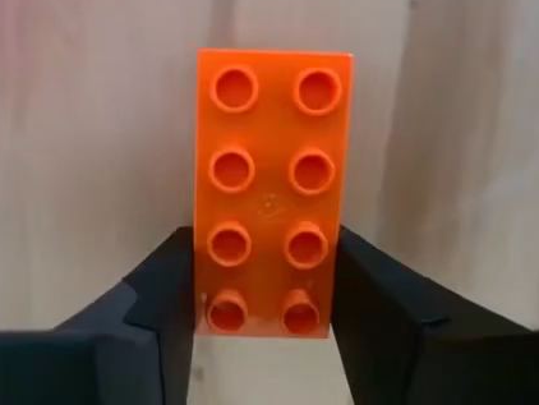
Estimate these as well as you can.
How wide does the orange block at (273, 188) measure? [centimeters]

3.2 cm or so.

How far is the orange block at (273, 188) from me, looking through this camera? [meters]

The depth is 0.090 m.

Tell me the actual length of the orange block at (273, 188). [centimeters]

6.4 cm.

